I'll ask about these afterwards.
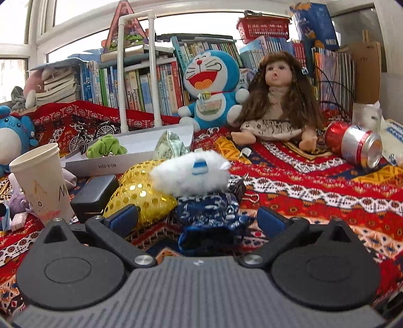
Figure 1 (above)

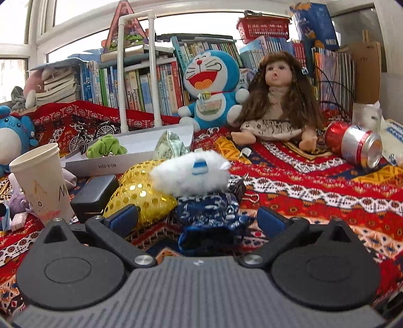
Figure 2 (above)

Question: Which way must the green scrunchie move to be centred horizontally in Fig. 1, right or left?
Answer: right

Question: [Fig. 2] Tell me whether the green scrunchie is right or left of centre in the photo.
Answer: left

